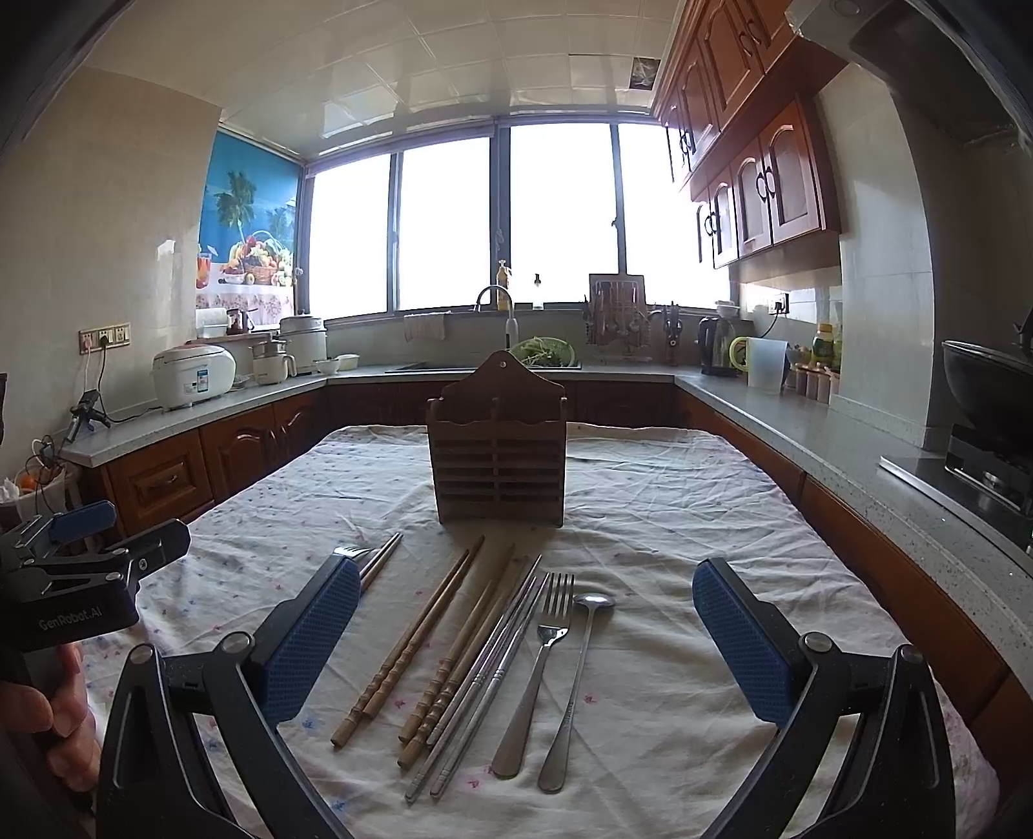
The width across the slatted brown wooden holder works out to 14cm.
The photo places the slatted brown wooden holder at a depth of 42cm.
